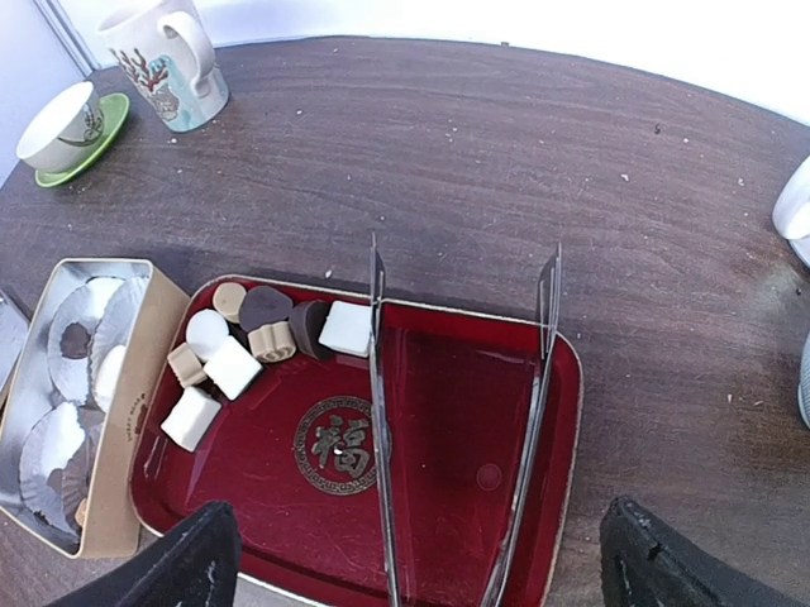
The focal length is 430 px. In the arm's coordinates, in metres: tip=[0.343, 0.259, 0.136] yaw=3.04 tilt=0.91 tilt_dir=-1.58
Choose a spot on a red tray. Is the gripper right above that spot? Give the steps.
Red tray: pixel (460, 367)
Going straight down, the gripper lands at: (446, 520)
Offset right in the image ~ 0.011 m
Offset up in the image ~ 0.083 m
Image right, in the arm's axes = (cos(yaw), sin(yaw)) = (cos(3.04), sin(3.04)) = (-0.995, 0.101)
Image up, in the arm's axes = (-sin(yaw), cos(yaw)) = (-0.101, -0.995)
Move = offset right * image right + offset up * image up = 0.011 * (-0.995, 0.101) + 0.083 * (-0.101, -0.995) = (-0.019, -0.081) m
New position = tip + move = (0.343, 0.259) + (-0.019, -0.081) = (0.324, 0.178) m
Length of the move = sqrt((-0.019)**2 + (-0.081)**2) = 0.083 m
Lined up (within 0.02 m)? 0.083 >= 0.02, so no
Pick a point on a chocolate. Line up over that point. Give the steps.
Chocolate: pixel (266, 306)
Going straight down, the gripper lands at: (446, 520)
Offset right in the image ~ -0.099 m
Offset up in the image ~ 0.118 m
Image right, in the arm's axes = (cos(yaw), sin(yaw)) = (cos(3.04), sin(3.04)) = (-0.995, 0.101)
Image up, in the arm's axes = (-sin(yaw), cos(yaw)) = (-0.101, -0.995)
Move = offset right * image right + offset up * image up = -0.099 * (-0.995, 0.101) + 0.118 * (-0.101, -0.995) = (0.087, -0.127) m
New position = tip + move = (0.343, 0.259) + (0.087, -0.127) = (0.430, 0.132) m
Length of the move = sqrt(0.087**2 + (-0.127)**2) = 0.154 m
Lined up before the move (within 0.02 m)? 0.154 >= 0.02, so no
